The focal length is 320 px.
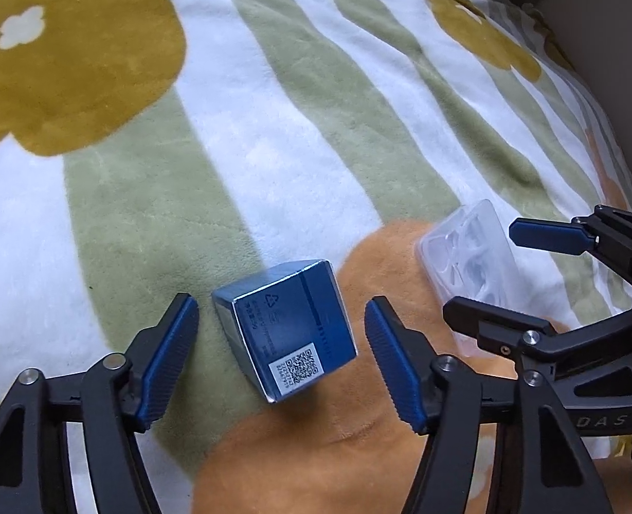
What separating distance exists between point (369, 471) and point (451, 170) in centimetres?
19.8

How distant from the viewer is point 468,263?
17.5 cm

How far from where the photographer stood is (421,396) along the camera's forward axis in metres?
0.073

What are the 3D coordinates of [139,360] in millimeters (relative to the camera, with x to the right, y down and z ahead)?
(-48, 30, 75)

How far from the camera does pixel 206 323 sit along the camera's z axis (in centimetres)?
11.9

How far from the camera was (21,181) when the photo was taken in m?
0.101

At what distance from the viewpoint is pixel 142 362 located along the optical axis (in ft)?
0.243

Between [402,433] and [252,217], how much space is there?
0.134 metres

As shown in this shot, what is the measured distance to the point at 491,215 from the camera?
0.177 metres

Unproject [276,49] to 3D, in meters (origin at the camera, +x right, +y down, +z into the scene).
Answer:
(-0.024, -0.141, 0.181)

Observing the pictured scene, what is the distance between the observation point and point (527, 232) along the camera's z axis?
169 millimetres

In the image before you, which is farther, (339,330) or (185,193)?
(185,193)

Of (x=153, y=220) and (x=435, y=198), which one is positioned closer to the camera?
(x=153, y=220)

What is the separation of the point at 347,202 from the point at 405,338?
0.272 feet

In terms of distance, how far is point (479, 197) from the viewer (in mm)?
210

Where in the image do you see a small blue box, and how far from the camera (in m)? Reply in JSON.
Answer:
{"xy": [290, 324], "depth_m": 0.096}

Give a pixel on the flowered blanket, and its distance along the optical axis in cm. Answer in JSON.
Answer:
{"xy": [138, 192], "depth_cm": 12.2}

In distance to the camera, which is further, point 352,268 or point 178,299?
point 352,268

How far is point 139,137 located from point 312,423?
16.2 centimetres
